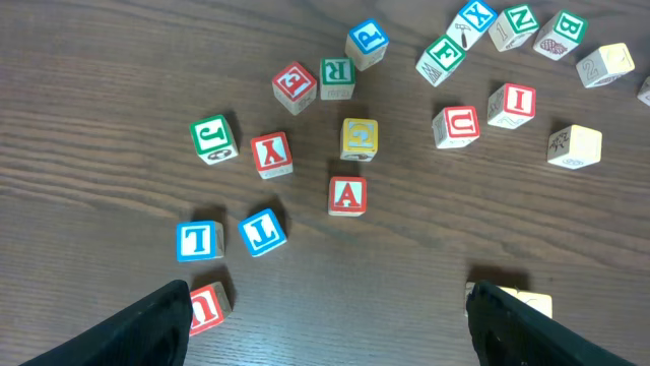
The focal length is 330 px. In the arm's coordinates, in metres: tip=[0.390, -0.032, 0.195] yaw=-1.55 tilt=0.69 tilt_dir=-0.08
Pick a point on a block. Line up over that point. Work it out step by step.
Block: pixel (576, 141)
Spot straight below the gripper: (307, 273)
Error right in the picture ≈ 0.245 m
Error up in the picture ≈ 0.118 m
Picture right, in the arm's axes = (cos(yaw), sin(yaw)) = (cos(-1.55), sin(-1.55)) = (0.021, -1.000)
Picture up, in the arm's axes = (-sin(yaw), cos(yaw)) = (1.000, 0.021)
Move = error right × picture right + error up × picture up = 0.245 × (0.021, -1.000) + 0.118 × (1.000, 0.021) = (0.123, -0.243) m
Goal = tip + move = (0.390, -0.032) + (0.123, -0.243) = (0.513, -0.275) m
Length of the move = √(0.123² + (-0.243)²) = 0.272 m
Lined up before moving (within 0.02 m)? 0.272 ≥ 0.02, so no
